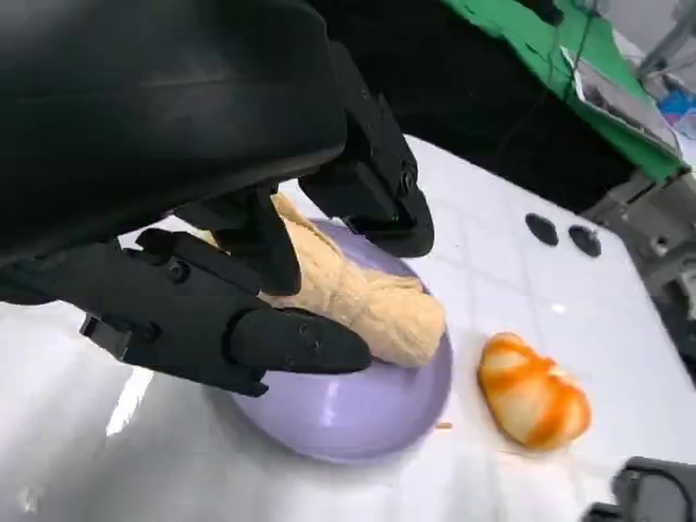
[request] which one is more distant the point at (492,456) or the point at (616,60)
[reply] the point at (616,60)
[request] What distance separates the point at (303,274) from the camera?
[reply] 11.1 inches
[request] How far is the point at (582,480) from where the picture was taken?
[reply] 14.2 inches
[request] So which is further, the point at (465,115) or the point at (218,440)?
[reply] the point at (465,115)
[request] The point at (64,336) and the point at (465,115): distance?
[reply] 31.1 inches
